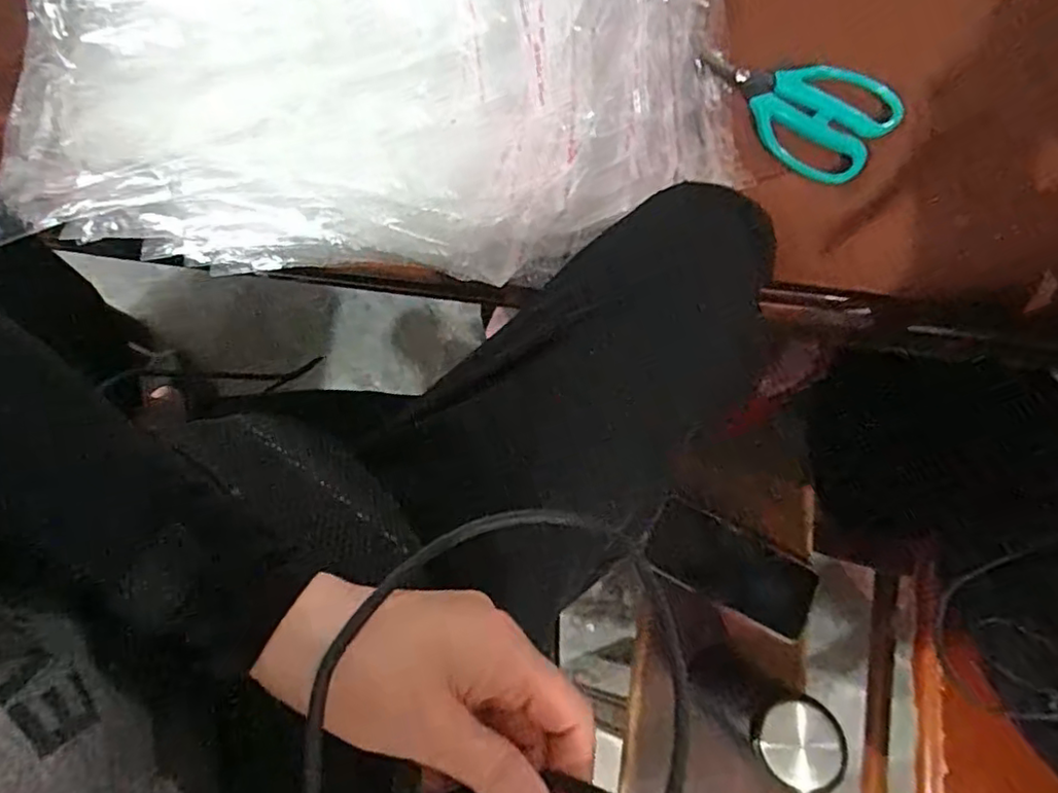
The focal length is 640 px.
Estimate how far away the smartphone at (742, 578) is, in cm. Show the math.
Edge pixels: (653, 529), (811, 607)
True size across the line of sight: about 17.9 cm
Size in pixels = sqrt((811 - 653)^2 + (607 - 529)^2) = 176 px
Depth = focal length * true size / size in pixels = 640 * 17.9 / 176 = 65.1 cm
